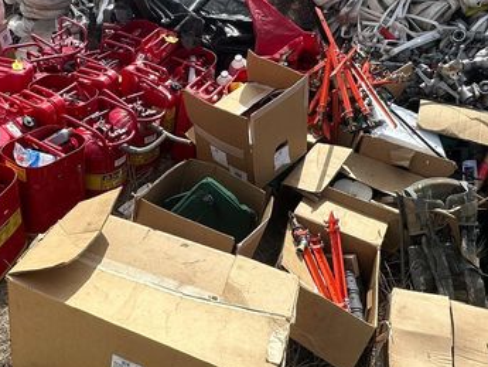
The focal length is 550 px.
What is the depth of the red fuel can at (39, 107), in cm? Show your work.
Edge pixels: (27, 87), (59, 122)
Real span: about 29.0 cm
Apparent span = sqrt((59 - 27)^2 + (122 - 87)^2) = 47 px
Depth = focal length * real span / apparent span = 550 * 29.0 / 47 = 339.4 cm
